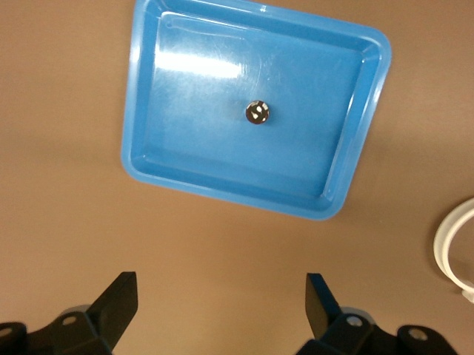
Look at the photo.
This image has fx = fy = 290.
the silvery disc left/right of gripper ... right
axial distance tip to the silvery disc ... 22.0 centimetres
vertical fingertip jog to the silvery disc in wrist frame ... 13.2 centimetres up
